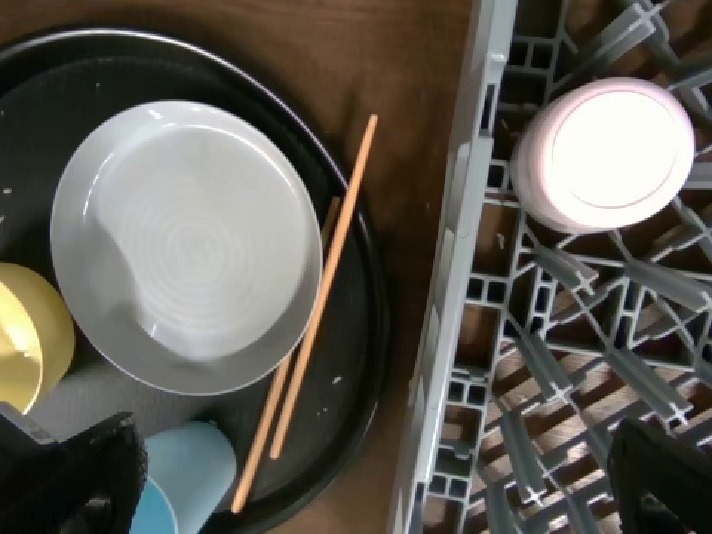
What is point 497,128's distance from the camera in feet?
0.905

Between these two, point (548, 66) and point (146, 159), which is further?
point (146, 159)

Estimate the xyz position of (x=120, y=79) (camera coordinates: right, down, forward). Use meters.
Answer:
(-0.151, -0.121, 0.313)

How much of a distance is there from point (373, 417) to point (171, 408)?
151 millimetres

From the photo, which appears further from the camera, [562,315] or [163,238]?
[163,238]

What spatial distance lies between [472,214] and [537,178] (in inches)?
1.18

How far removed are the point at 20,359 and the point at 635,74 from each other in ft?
1.488

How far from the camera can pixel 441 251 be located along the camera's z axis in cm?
25.2

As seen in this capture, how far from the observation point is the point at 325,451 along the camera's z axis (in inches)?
13.26

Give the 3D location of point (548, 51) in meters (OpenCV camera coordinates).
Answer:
(0.106, -0.119, 0.260)

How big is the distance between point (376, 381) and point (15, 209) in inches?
10.98

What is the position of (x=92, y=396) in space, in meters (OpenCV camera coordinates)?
(-0.196, 0.097, 0.362)

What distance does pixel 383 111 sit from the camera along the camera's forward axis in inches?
11.64

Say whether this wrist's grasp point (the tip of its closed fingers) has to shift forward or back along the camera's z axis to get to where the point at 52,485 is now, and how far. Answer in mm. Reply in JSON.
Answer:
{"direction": "back", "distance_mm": 25}

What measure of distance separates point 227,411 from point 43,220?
186 mm

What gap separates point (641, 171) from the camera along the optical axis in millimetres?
178

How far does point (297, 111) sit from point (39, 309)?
0.210 meters

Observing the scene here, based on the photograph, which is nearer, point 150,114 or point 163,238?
point 150,114

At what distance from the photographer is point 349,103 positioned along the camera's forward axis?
29.8cm

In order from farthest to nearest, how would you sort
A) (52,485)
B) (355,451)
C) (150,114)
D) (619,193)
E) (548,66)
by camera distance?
(355,451), (150,114), (548,66), (619,193), (52,485)

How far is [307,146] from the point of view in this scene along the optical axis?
29.2 centimetres

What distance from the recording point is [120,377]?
355 millimetres

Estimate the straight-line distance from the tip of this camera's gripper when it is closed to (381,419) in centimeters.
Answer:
24.6

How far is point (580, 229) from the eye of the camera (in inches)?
8.25

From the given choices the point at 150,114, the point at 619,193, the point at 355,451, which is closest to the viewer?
the point at 619,193

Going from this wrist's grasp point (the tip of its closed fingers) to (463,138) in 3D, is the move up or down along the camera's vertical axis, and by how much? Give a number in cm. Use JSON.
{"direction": "up", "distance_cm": 9.4}

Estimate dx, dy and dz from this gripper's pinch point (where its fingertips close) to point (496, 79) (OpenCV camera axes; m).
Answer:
(0.055, -0.111, 0.100)
